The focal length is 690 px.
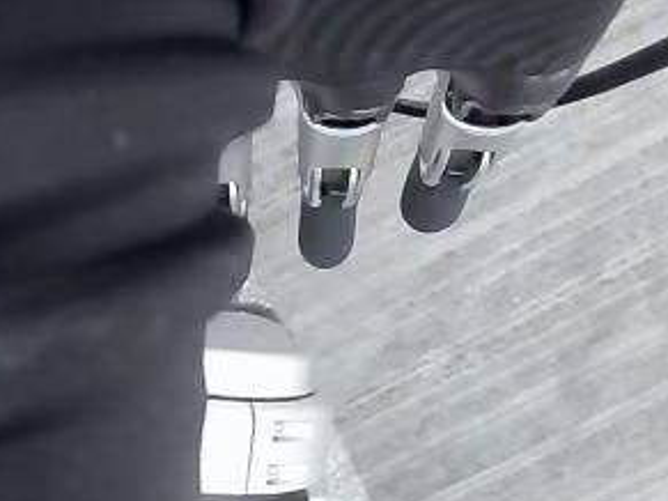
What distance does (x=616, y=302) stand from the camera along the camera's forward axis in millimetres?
648

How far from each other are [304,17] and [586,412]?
607 mm

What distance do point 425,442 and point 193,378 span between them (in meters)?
0.574

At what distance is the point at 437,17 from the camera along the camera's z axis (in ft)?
0.323

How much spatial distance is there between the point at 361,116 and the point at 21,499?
0.356 ft

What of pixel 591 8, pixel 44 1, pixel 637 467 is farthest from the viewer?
pixel 637 467

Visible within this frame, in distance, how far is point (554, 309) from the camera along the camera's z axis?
0.640 meters

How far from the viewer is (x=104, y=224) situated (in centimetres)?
5.7

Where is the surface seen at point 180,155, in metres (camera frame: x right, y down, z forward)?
(-0.013, -0.008, 0.061)

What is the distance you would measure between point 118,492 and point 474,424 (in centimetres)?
59.1

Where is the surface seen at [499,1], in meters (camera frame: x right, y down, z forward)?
(0.019, -0.029, 0.099)

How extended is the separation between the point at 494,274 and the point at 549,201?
73 mm

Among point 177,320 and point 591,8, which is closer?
point 177,320

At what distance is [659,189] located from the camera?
2.171ft

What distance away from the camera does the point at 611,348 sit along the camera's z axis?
645 millimetres

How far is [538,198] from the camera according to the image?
2.116 ft

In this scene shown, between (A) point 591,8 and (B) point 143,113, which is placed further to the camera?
(A) point 591,8

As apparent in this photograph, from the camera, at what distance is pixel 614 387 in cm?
64.2

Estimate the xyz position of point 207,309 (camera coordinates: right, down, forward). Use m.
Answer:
(-0.012, 0.005, 0.066)

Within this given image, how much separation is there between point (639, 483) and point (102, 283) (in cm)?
67.2

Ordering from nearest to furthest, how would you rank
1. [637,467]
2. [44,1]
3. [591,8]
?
1. [44,1]
2. [591,8]
3. [637,467]

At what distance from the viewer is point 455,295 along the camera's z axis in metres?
0.628

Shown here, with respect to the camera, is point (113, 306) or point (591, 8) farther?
point (591, 8)
